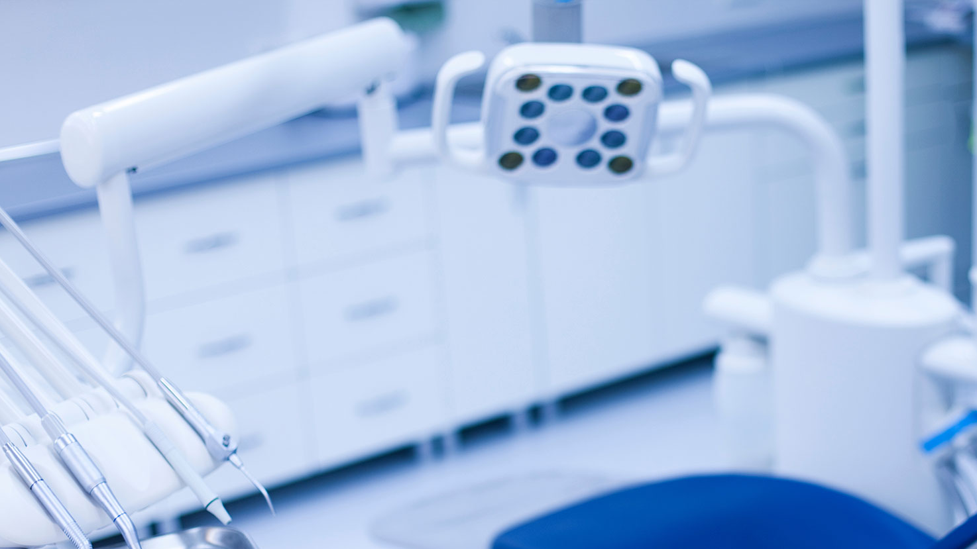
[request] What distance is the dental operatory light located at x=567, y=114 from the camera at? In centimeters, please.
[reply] 331 cm
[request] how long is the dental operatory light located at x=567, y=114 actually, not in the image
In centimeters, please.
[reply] 45 cm
